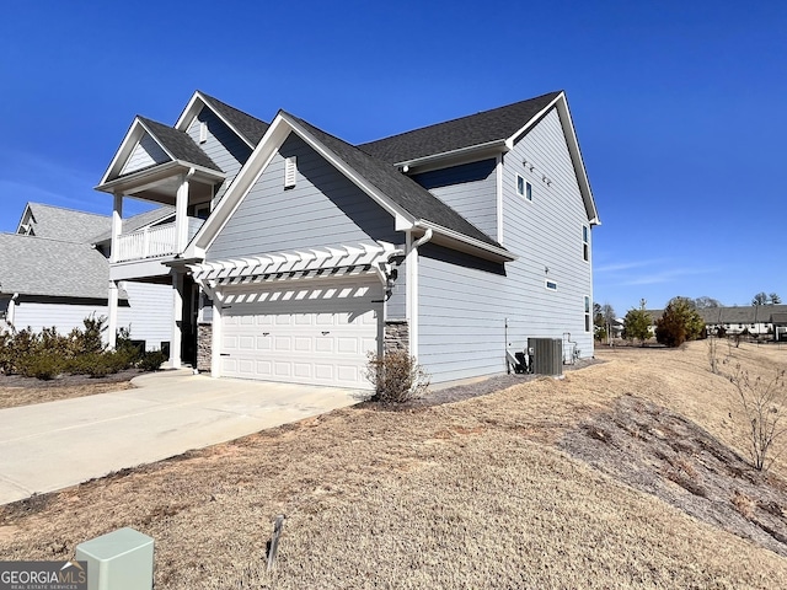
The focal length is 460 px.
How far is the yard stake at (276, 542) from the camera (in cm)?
313.7
